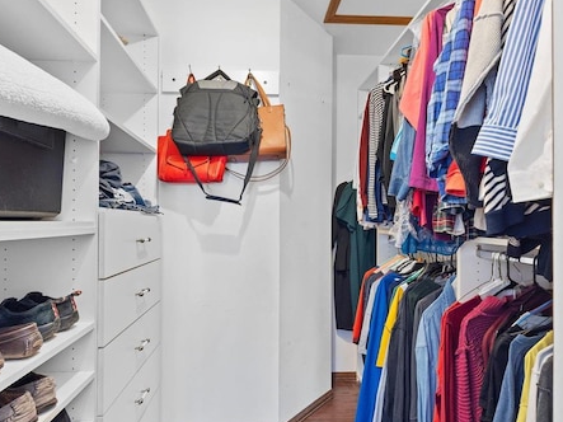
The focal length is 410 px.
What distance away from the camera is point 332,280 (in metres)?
2.66

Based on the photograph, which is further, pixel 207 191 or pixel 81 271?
pixel 207 191

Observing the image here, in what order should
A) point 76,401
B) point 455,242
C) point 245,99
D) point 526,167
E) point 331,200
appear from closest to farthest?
point 526,167 → point 76,401 → point 455,242 → point 245,99 → point 331,200

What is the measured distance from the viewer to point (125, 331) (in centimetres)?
136

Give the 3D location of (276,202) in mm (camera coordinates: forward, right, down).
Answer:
(2055, -29, -40)

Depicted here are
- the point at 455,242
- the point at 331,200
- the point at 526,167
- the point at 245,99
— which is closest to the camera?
the point at 526,167

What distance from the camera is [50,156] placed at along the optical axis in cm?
100

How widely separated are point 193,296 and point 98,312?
861 mm

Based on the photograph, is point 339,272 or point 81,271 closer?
point 81,271

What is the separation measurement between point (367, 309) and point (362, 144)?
770 mm

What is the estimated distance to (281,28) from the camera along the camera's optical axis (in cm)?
209

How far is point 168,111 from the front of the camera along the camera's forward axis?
6.61 feet

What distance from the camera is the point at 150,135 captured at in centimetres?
195

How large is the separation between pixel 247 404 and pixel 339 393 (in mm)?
771

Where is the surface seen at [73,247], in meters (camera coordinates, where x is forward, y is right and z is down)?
(1.12, -0.58, 0.10)

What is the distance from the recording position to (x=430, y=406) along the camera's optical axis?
1.33m

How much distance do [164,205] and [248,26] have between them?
3.24ft

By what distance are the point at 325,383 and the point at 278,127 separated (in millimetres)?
1498

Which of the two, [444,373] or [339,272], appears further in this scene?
[339,272]

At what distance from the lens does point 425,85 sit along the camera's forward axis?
1218 millimetres

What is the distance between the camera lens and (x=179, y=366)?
6.47 feet

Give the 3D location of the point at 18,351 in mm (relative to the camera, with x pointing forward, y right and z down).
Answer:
(841, -559, 298)

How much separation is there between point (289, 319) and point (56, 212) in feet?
4.47
